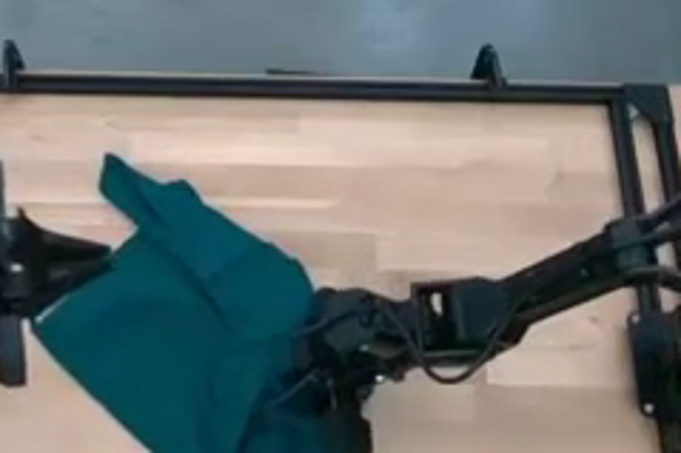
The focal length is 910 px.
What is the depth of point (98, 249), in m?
0.72
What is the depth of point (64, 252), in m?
0.72
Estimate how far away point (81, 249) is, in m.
0.72
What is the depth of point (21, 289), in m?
0.67
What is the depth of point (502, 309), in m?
0.82
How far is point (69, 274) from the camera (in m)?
0.70
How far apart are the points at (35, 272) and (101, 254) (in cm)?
6.6
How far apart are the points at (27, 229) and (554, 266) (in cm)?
43.7
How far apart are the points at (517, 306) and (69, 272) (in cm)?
38.8
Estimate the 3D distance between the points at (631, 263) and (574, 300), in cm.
7.8
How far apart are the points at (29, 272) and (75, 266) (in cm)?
4.2
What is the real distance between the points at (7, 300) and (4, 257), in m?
0.05
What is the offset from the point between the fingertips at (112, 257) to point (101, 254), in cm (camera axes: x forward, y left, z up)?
0.2, 1.0, 0.2
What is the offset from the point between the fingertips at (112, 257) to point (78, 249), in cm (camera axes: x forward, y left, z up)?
-0.9, 2.6, 0.7
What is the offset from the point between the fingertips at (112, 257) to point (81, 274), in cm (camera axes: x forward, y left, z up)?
-1.9, 2.1, -1.3
